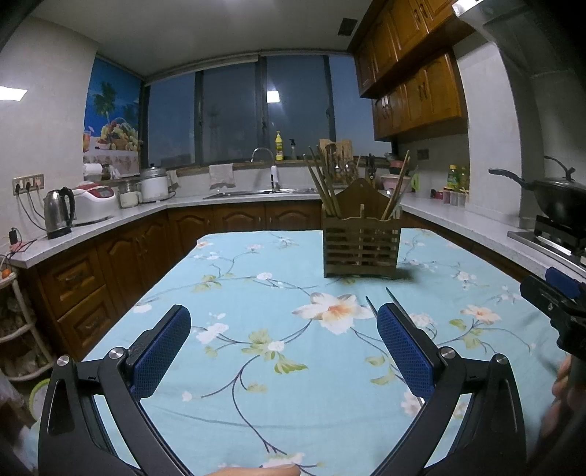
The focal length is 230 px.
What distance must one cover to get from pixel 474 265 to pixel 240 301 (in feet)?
1.737

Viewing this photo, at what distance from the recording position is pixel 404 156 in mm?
1816

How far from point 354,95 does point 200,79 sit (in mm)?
1587

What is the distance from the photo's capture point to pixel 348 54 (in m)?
1.633

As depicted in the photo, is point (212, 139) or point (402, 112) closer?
point (402, 112)

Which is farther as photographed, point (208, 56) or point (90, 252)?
point (208, 56)

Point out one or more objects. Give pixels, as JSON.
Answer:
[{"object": "metal chopsticks", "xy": [394, 298]}]

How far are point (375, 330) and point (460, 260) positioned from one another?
37.0 cm

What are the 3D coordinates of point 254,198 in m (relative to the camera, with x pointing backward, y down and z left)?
(-1.403, -0.263, 0.173)

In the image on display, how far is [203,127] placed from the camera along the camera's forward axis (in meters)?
1.963

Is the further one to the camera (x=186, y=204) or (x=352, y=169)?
(x=352, y=169)

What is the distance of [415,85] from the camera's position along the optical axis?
38.59 inches

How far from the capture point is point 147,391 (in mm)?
57

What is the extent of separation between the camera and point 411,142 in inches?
64.42

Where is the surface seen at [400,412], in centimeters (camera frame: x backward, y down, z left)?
(-13.7, 15.4, -10.6)

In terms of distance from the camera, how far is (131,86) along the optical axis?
1.544m

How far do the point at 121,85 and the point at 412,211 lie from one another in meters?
2.618

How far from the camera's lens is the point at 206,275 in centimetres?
44.2
